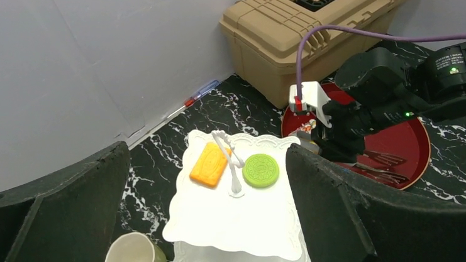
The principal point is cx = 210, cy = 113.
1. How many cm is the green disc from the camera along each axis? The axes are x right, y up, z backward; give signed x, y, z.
(6.1, -6.7, -32.9)
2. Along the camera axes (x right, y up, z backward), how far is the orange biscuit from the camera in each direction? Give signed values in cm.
(-0.2, -6.8, -34.0)
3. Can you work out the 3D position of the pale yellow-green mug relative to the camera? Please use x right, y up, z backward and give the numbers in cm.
(-13.3, -23.3, -46.4)
